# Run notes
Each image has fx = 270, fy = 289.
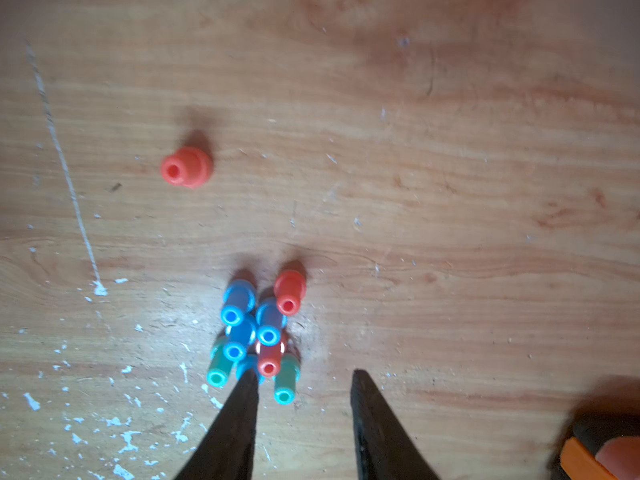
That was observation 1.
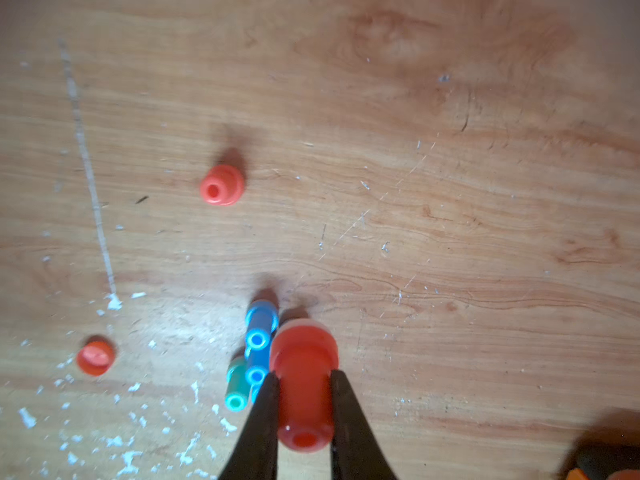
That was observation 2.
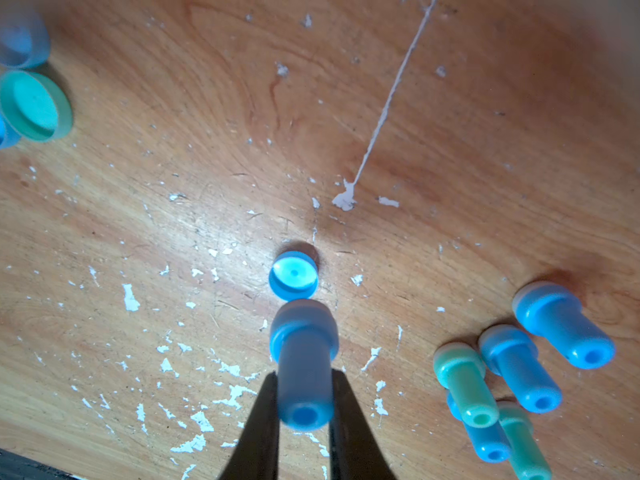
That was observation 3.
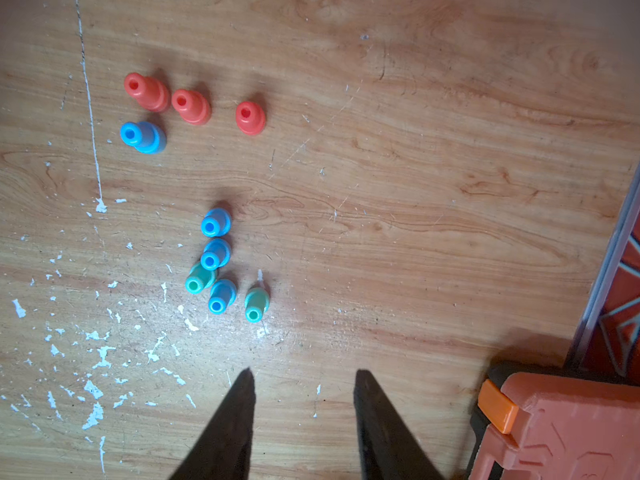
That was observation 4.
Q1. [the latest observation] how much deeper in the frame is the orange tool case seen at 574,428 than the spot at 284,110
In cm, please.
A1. 4.3 cm

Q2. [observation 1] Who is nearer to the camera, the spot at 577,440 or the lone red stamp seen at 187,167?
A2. The lone red stamp seen at 187,167

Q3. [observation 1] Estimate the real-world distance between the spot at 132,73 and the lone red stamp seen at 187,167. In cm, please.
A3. 8.1 cm

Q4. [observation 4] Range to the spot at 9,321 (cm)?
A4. 26.8 cm

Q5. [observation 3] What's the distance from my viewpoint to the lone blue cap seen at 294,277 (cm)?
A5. 14.2 cm

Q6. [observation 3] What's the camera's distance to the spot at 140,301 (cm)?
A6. 15.9 cm

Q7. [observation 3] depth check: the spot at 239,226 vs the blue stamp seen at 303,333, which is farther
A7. The spot at 239,226

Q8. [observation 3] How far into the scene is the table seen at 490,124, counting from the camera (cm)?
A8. 11.5 cm

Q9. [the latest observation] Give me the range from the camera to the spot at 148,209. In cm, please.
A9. 26.0 cm

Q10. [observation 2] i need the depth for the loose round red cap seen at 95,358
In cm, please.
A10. 21.2 cm

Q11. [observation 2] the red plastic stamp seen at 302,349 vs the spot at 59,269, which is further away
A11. The spot at 59,269

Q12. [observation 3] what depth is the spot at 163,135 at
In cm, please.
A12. 11.8 cm

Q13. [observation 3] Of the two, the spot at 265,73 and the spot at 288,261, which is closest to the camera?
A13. The spot at 265,73

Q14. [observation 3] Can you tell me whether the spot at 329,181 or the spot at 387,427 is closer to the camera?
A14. The spot at 329,181

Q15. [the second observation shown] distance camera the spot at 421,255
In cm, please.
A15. 22.4 cm

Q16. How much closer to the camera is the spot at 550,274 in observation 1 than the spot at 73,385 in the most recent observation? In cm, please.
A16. 4.9 cm

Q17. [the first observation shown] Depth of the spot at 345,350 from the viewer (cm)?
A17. 25.0 cm

